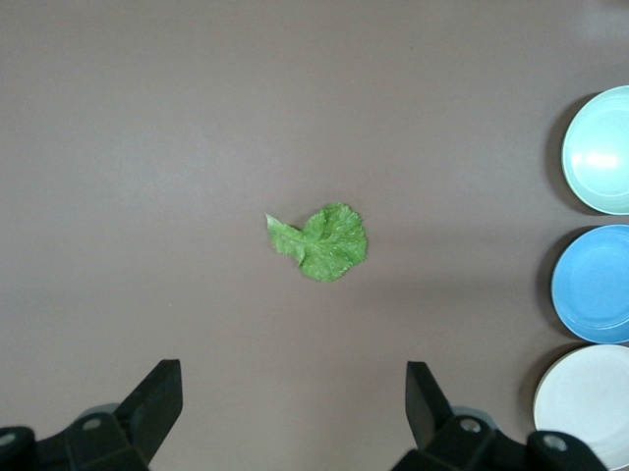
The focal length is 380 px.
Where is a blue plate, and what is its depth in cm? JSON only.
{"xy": [591, 277], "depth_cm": 62.0}
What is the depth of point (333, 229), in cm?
61.0
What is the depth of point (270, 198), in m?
0.615
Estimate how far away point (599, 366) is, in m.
0.634
